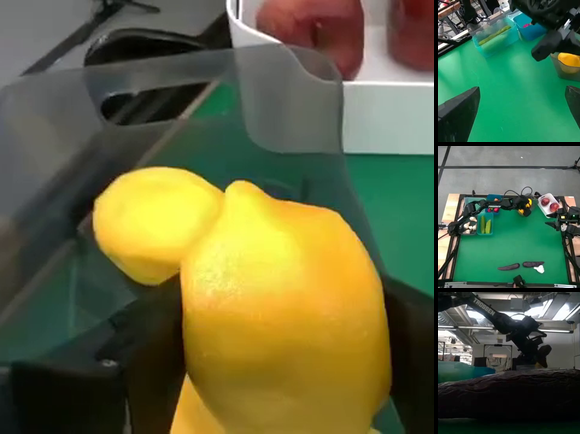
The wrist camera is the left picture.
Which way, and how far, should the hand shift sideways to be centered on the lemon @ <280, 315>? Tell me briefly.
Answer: It's 0.003m left.
